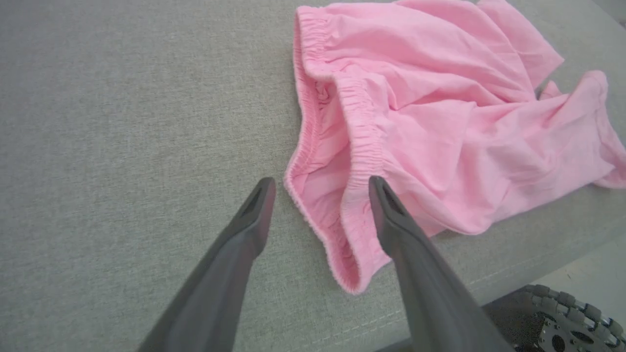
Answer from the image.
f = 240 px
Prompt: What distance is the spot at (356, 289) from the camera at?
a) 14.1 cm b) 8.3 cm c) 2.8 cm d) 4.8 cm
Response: a)

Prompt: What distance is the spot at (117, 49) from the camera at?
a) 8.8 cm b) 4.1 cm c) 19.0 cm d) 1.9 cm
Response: c)

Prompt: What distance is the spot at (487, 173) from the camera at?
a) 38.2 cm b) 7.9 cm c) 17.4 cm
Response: c)

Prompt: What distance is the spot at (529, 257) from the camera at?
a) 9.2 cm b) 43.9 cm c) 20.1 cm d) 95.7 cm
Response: c)

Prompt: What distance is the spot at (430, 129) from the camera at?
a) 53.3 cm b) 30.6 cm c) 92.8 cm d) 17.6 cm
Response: d)

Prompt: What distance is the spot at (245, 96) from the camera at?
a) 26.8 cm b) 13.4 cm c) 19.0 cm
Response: c)

